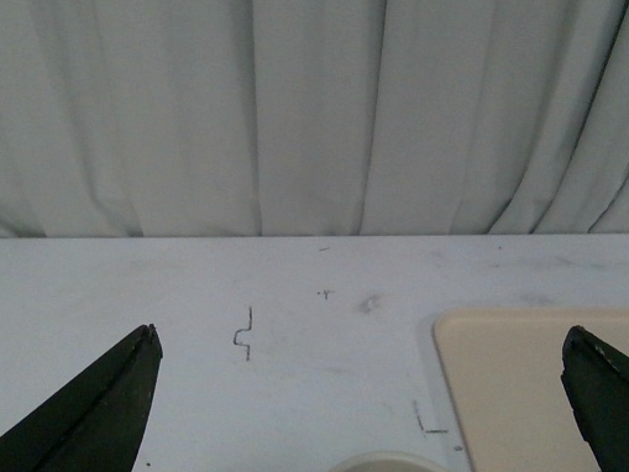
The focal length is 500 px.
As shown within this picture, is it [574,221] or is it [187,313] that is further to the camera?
[574,221]

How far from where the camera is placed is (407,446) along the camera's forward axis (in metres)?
0.363

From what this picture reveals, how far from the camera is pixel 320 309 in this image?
19.39 inches

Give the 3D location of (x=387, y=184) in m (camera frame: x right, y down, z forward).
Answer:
(0.080, -0.057, 0.547)

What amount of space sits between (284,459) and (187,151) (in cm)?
31.4

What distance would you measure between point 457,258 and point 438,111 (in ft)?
0.576

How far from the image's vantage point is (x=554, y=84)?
1.565ft

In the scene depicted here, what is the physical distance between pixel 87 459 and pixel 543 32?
507 mm

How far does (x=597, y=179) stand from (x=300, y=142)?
1.093 ft

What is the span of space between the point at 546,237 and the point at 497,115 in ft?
0.636

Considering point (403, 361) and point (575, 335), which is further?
point (403, 361)

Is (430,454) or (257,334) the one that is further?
(257,334)

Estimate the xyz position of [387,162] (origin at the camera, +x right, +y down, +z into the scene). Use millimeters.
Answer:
(77, -78, 525)

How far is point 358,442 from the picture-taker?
0.365 meters

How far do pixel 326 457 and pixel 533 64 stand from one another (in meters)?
0.400

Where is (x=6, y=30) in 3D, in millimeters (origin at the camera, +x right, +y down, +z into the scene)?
(-276, -184, 429)

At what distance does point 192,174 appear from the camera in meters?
0.532

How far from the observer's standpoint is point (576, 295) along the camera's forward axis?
0.516 m

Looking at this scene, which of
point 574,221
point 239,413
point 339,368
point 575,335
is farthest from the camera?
point 574,221

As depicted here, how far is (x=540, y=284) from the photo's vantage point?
0.532 m

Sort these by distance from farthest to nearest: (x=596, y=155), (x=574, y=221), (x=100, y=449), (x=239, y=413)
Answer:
(x=574, y=221) → (x=596, y=155) → (x=239, y=413) → (x=100, y=449)

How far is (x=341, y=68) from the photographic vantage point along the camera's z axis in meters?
0.460

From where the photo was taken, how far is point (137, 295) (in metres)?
0.507
